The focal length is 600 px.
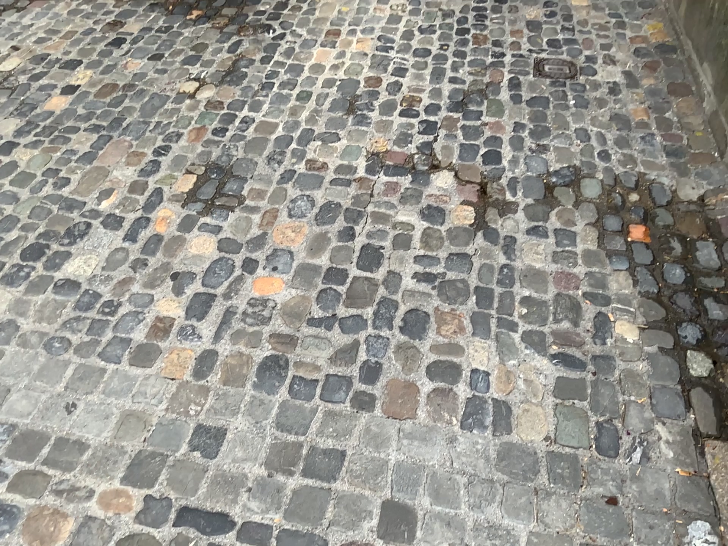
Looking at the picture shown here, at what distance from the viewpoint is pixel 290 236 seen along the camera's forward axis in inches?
83.2

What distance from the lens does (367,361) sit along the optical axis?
5.73 ft

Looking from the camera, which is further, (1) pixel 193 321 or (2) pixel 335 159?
(2) pixel 335 159

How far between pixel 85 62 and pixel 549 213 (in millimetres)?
2374

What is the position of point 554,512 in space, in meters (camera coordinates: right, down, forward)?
(0.47, 0.57, 1.44)

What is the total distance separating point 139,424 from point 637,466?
4.25ft

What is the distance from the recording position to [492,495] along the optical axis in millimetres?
1472

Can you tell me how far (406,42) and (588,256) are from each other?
1630mm

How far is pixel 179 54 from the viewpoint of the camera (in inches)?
121

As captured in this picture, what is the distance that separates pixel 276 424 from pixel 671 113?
2.10m

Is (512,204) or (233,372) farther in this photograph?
(512,204)

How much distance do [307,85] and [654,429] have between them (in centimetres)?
206

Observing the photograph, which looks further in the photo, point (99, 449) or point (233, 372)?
point (233, 372)

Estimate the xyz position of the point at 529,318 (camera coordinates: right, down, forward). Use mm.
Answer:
(524, 137, 1847)

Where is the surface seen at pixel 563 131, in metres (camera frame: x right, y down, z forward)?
(0.87, -0.60, 2.55)

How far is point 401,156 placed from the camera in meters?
2.44

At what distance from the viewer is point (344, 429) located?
5.25ft

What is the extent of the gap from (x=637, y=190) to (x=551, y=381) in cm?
98

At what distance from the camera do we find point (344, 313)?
6.13ft

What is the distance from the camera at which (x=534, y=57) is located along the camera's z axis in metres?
2.97

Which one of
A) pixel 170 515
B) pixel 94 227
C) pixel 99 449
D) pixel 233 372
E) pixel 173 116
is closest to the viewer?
pixel 170 515

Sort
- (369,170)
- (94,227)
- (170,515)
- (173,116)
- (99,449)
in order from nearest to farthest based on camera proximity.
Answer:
(170,515) < (99,449) < (94,227) < (369,170) < (173,116)

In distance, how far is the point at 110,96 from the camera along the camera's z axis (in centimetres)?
279
